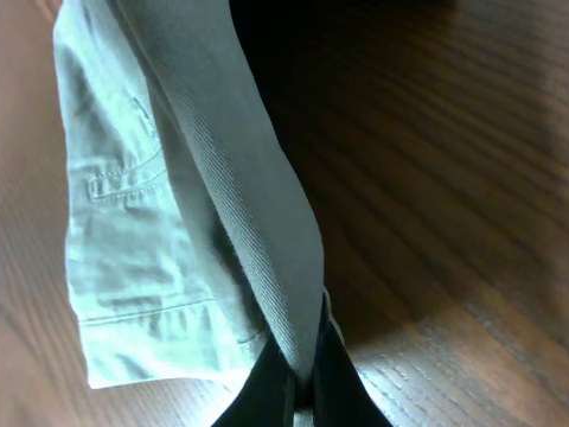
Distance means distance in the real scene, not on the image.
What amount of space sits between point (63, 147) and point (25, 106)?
85 mm

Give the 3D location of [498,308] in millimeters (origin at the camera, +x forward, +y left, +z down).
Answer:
(144, -83, 37)

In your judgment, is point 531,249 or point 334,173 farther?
point 334,173

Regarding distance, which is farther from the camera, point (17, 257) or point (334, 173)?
point (17, 257)

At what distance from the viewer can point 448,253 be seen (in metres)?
0.16

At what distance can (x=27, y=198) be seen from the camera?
0.32 metres

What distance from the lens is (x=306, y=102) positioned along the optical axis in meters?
0.21

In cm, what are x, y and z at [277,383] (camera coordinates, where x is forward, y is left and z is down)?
(6.4, 0.1, 2.8)

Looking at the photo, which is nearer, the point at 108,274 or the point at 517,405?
the point at 517,405

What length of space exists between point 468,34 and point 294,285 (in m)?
0.15

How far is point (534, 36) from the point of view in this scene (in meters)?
0.16

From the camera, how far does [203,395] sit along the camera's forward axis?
201mm

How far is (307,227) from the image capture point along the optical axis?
112mm

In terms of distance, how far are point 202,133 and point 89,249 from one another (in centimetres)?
20.0

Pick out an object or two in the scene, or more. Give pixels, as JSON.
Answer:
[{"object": "shorts", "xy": [202, 177]}]

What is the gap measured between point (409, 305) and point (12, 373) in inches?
11.18

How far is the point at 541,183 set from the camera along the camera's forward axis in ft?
0.48

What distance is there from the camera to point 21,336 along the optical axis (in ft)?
0.94
